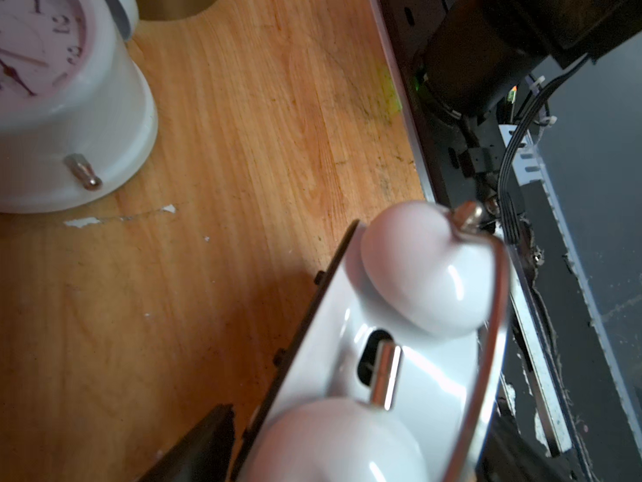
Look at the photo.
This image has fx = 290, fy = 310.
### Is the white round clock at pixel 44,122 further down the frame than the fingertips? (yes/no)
No.

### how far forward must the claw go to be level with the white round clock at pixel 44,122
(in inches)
About 1.6 in along the axis.

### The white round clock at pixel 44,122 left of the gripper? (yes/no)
Yes

